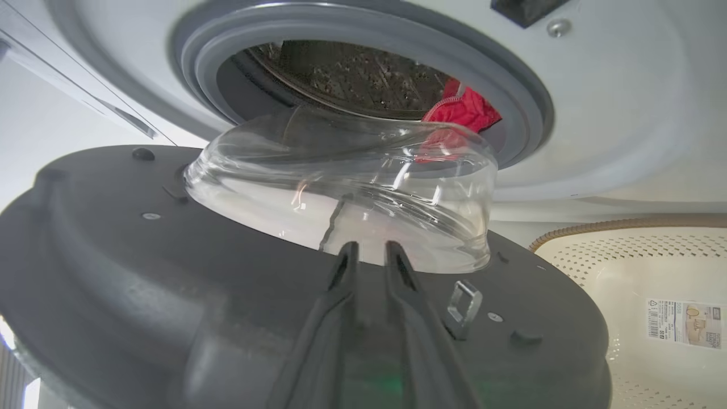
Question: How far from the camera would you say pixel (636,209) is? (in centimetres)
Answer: 29.0 cm

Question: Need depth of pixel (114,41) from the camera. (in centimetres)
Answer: 17.6 cm

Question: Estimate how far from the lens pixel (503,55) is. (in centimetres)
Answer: 12.7 cm

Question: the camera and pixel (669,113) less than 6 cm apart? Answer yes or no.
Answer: no

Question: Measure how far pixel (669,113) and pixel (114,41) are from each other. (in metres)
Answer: 0.331 m

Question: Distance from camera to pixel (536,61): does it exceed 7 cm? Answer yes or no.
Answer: yes

